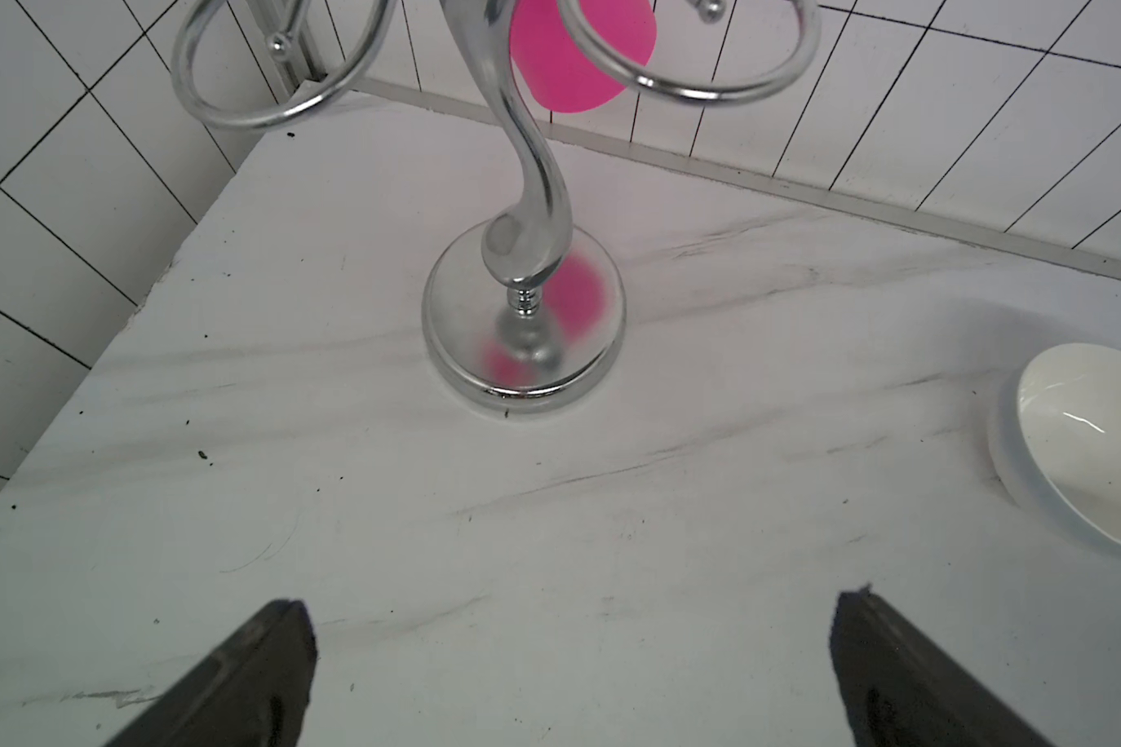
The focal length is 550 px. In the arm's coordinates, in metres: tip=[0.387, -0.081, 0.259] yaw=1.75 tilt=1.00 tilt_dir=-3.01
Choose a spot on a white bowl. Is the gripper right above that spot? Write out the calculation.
White bowl: at (1113, 459)
Where the gripper would land: (522, 641)
Gap right in the image ≈ 0.374 m
Gap up in the image ≈ 0.095 m
Image right, in the arm's axes = (cos(yaw), sin(yaw)) = (cos(1.75), sin(1.75)) = (-0.178, 0.984)
Image up, in the arm's axes = (-sin(yaw), cos(yaw)) = (-0.984, -0.178)
Move = gap right * image right + gap up * image up = 0.374 * (-0.178, 0.984) + 0.095 * (-0.984, -0.178) = (-0.160, 0.351) m
Target = tip + move = (0.387, -0.081) + (-0.160, 0.351) = (0.227, 0.270) m
Distance to move = sqrt((-0.160)^2 + 0.351^2) = 0.386 m
Lined up (within 0.02 m)? 0.386 >= 0.02, so no
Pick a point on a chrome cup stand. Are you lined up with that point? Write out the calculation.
Chrome cup stand: at (525, 299)
Where the gripper would land: (522, 641)
Gap right in the image ≈ -0.003 m
Gap up in the image ≈ 0.185 m
Image right, in the arm's axes = (cos(yaw), sin(yaw)) = (cos(1.75), sin(1.75)) = (-0.178, 0.984)
Image up, in the arm's axes = (-sin(yaw), cos(yaw)) = (-0.984, -0.178)
Move = gap right * image right + gap up * image up = -0.003 * (-0.178, 0.984) + 0.185 * (-0.984, -0.178) = (-0.182, -0.036) m
Target = tip + move = (0.387, -0.081) + (-0.182, -0.036) = (0.205, -0.117) m
Distance to move = sqrt((-0.182)^2 + (-0.036)^2) = 0.186 m
Lined up (within 0.02 m)? 0.186 >= 0.02, so no
